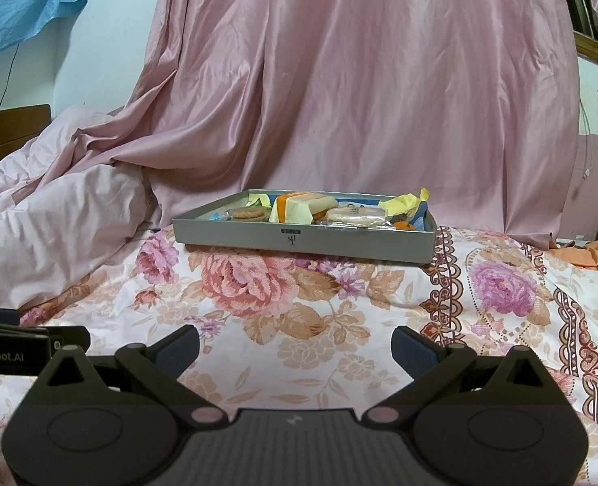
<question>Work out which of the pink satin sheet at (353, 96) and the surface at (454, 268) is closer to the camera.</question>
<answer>The surface at (454, 268) is closer to the camera.</answer>
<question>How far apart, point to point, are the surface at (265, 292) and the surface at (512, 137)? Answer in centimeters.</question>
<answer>Around 64.6 centimeters, point to point.</answer>
